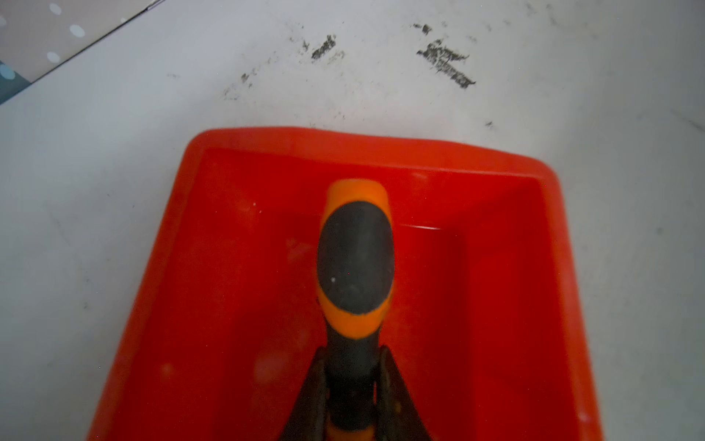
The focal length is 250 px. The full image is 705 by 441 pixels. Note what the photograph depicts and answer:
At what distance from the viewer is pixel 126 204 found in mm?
152

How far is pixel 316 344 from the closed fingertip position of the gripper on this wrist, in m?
0.031

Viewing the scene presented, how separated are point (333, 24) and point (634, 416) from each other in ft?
0.925

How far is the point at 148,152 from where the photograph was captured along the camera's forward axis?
16.4 centimetres

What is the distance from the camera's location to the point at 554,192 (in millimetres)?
84

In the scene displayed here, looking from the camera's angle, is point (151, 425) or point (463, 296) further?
point (463, 296)

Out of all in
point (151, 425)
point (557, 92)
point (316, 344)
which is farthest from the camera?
point (557, 92)

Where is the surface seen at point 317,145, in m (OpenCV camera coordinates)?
(-0.012, -0.024, 0.090)

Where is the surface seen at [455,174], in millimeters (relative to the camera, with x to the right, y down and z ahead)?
(37, -13, 88)

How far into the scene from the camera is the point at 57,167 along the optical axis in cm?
16.2

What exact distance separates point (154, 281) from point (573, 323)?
4.95 inches

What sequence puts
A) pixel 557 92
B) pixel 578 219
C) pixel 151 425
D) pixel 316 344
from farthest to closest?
1. pixel 557 92
2. pixel 578 219
3. pixel 316 344
4. pixel 151 425

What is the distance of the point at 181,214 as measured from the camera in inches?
3.30

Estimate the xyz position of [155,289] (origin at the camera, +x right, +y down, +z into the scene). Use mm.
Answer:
(-61, 21, 77)

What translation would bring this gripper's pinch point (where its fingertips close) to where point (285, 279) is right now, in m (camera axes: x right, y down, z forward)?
(-0.034, -0.020, 0.035)

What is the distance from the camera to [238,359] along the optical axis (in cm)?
11.7

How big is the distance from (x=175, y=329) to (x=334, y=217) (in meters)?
0.066

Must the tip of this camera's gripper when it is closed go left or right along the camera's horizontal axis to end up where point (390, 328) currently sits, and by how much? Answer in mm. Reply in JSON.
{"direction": "right", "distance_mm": 20}

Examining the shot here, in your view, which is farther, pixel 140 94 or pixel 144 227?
pixel 140 94

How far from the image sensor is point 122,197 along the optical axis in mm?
154

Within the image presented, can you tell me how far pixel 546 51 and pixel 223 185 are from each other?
0.236 metres

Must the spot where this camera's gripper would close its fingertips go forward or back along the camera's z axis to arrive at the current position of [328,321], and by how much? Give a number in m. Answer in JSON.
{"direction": "back", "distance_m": 0.018}

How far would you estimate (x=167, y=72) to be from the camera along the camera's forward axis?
186mm

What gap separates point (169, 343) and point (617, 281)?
20.7cm

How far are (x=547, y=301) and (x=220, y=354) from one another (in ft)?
0.422

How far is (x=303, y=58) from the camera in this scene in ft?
0.613
